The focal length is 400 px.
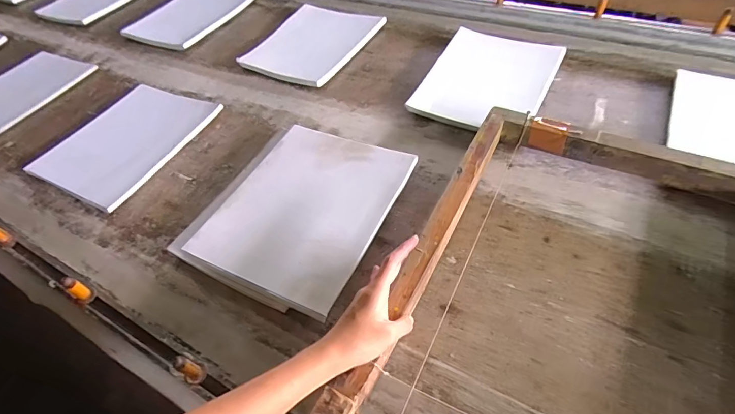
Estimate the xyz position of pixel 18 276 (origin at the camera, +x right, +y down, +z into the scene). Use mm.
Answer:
(-487, 97, 539)

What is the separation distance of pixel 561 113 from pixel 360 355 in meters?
0.54

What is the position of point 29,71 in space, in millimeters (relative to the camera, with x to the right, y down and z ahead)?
(-795, -318, 909)

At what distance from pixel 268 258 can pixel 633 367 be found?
41.4 cm

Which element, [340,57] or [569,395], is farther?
[340,57]

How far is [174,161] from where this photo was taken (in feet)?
2.21

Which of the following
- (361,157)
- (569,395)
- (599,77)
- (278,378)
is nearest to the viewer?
(278,378)

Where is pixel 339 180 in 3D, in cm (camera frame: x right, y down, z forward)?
(-4.2, -3.8, 57.9)

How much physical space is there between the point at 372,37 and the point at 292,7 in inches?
10.63

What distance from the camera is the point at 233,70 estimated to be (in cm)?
86.8

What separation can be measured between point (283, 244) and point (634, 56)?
744 millimetres

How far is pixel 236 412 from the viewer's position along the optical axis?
317 millimetres

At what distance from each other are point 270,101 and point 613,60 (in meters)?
0.65

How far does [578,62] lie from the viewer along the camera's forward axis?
794 millimetres

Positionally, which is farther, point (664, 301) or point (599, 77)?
point (599, 77)

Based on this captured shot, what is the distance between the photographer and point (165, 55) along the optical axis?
931mm

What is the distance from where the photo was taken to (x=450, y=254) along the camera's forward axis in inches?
20.64

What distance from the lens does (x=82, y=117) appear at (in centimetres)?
78.2

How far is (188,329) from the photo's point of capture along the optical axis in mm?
482

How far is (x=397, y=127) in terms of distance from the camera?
694 mm

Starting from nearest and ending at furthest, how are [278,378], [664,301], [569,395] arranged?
[278,378] < [569,395] < [664,301]

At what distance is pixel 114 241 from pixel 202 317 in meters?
0.21

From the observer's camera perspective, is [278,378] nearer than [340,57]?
Yes
